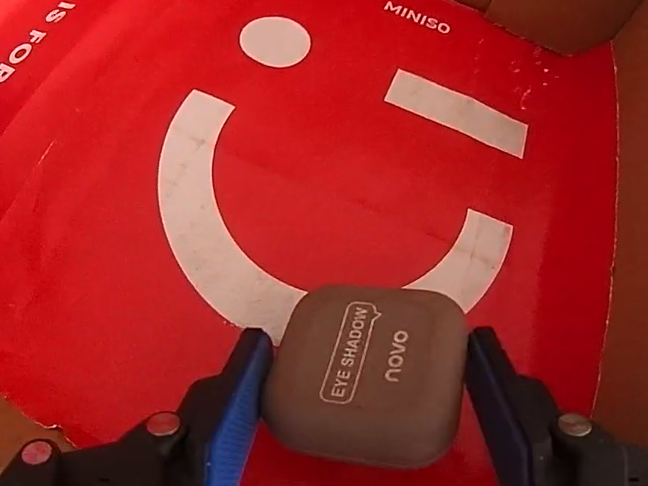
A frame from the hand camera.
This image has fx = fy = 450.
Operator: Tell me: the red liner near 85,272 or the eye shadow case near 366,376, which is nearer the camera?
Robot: the eye shadow case
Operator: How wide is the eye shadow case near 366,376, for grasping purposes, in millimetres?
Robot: 47 mm
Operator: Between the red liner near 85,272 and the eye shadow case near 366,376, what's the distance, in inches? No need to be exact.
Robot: 4 in
